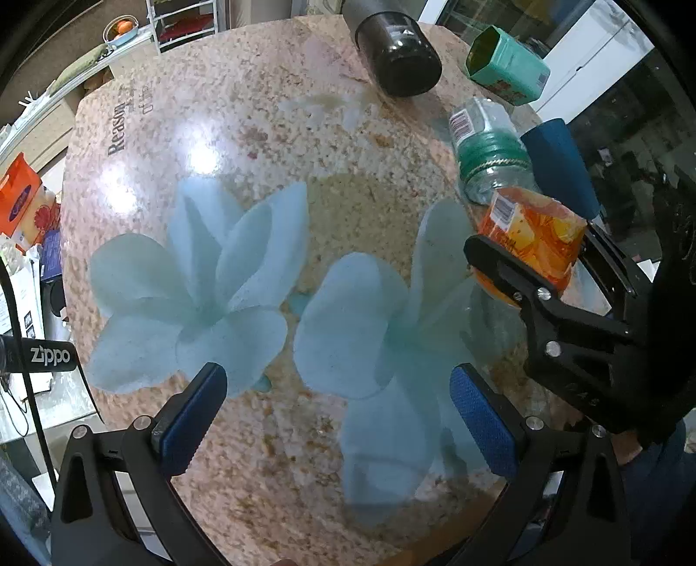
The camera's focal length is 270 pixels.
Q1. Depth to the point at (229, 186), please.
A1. It's about 16.2 cm away.

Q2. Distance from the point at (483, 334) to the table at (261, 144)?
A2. About 21.9 cm apart.

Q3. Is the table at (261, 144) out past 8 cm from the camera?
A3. yes

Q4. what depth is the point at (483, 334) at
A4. I'd say 17.7 cm.

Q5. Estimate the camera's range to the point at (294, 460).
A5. 13.7 cm.

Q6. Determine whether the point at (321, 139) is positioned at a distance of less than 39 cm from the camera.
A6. yes

